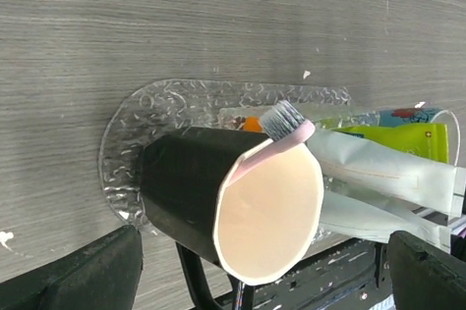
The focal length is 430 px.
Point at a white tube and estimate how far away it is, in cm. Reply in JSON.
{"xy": [425, 182], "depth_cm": 26.7}
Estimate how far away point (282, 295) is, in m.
0.441
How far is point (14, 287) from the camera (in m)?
0.088
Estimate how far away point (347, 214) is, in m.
0.290
